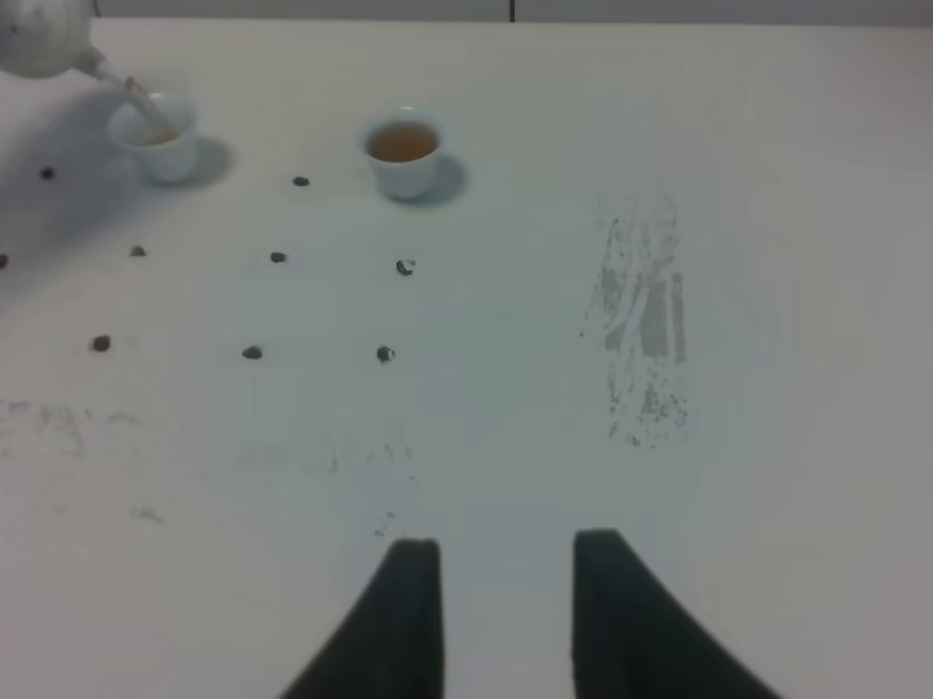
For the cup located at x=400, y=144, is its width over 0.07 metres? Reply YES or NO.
NO
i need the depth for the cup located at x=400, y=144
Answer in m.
0.554 metres
